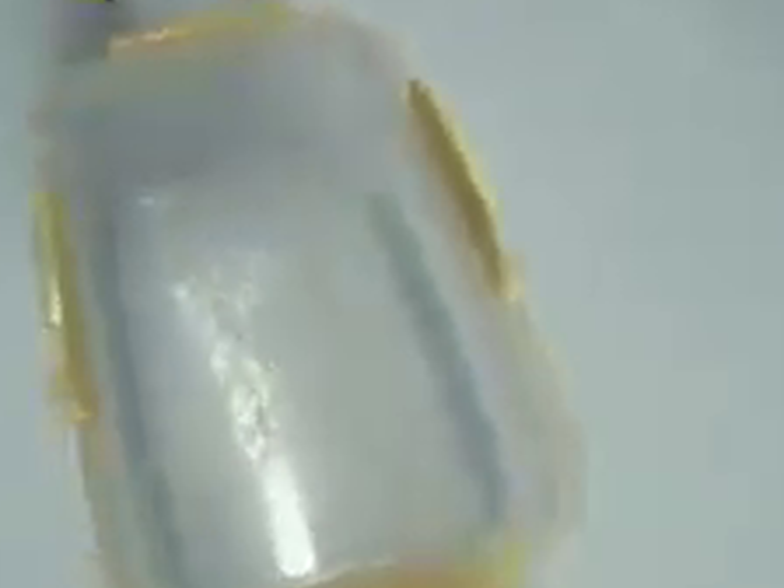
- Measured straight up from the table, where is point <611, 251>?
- 0 millimetres
